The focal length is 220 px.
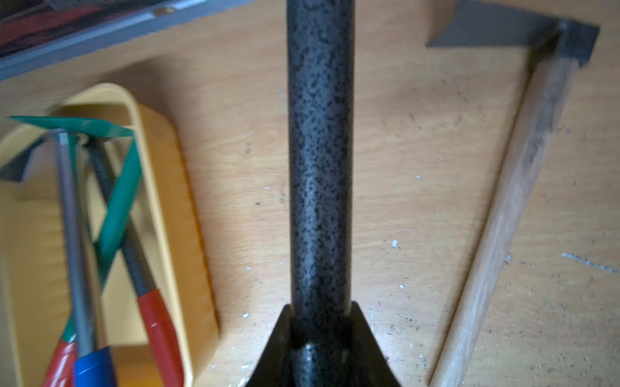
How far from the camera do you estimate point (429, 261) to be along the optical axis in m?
0.24

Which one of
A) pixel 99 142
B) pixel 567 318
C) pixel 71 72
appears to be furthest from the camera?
pixel 71 72

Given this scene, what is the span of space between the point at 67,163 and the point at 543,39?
0.52m

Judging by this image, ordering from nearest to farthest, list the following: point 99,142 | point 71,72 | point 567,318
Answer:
point 567,318 < point 99,142 < point 71,72

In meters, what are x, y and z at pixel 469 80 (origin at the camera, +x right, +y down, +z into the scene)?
(0.167, -0.112, 0.233)

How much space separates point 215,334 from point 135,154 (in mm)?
226

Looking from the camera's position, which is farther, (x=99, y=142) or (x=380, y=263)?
(x=99, y=142)

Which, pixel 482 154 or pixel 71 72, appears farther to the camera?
pixel 71 72

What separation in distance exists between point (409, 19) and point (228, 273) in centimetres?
36.5

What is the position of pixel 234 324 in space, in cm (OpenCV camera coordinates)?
(-10.4, 16.3, 28.3)

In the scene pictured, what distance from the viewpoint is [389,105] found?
0.25 metres

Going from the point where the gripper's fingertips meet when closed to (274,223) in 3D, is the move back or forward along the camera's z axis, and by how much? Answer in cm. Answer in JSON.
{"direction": "forward", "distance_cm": 17.9}

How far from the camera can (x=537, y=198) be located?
0.719ft

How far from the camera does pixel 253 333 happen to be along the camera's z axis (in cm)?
27.8

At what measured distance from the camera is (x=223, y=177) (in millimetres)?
291

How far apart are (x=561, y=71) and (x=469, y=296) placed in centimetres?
21.2

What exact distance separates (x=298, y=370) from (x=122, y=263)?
1.240ft

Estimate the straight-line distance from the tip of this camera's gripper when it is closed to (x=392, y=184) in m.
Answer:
0.18

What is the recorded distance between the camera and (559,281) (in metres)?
0.21

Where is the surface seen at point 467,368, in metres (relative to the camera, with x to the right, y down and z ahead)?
(0.153, 0.166, 0.217)

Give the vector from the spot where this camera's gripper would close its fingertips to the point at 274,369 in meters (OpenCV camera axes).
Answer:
(-0.011, -0.007, -0.039)

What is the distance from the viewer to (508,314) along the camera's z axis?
22.2 centimetres

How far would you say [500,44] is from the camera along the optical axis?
226mm

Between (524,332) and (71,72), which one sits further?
(71,72)

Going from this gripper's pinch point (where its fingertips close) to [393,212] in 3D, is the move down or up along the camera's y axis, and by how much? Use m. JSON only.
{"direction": "up", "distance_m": 0.029}

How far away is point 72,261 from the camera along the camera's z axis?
222 millimetres

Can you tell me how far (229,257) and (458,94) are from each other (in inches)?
12.90
